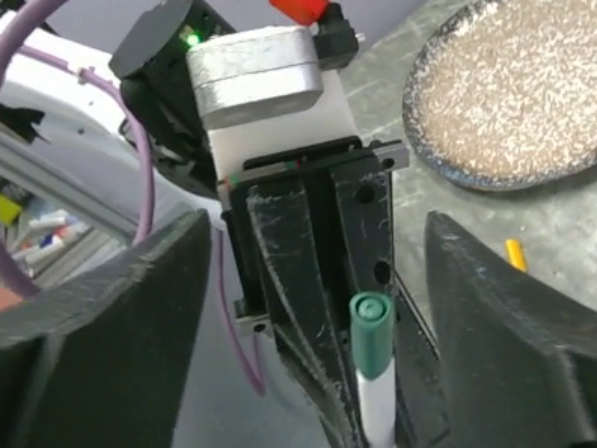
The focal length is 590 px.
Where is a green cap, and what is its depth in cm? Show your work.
Position in the image: (373, 309)
Endpoints: (352, 336), (392, 336)
Apparent size = 392 - 352 = 40 px
True size ~ 1.2 cm
Depth = focal length * true size / apparent size = 590 * 1.2 / 40 = 17.7 cm
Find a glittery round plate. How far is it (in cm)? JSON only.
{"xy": [546, 73], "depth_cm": 58.9}
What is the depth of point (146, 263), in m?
0.105
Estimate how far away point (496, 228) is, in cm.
53.4
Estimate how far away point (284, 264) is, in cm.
22.6
